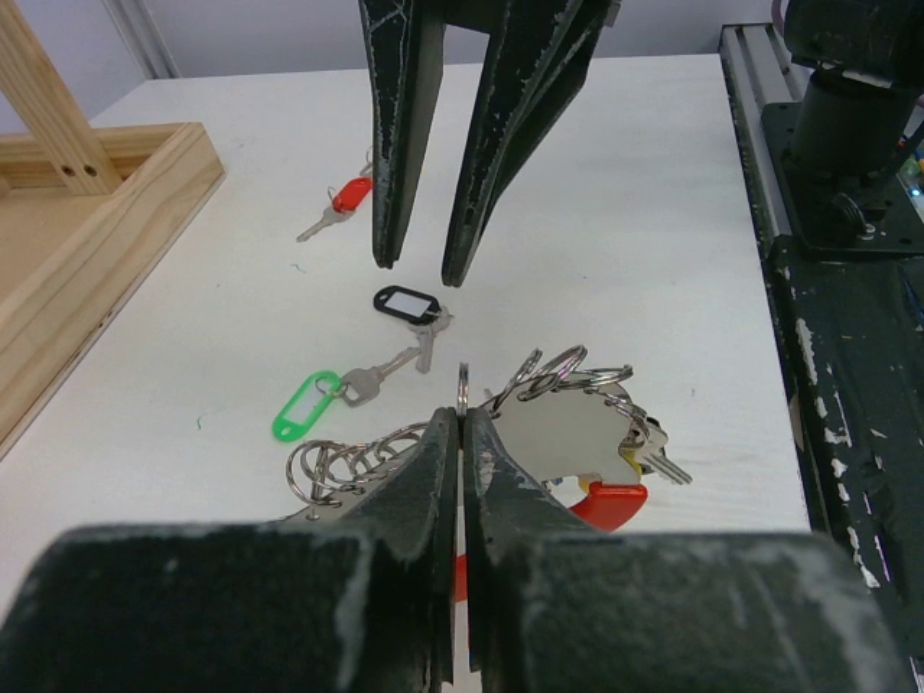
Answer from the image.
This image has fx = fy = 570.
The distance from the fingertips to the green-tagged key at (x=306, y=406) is one hundred eighty-three millimetres.
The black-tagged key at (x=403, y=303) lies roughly two hundred fourteen millimetres from the fingertips.
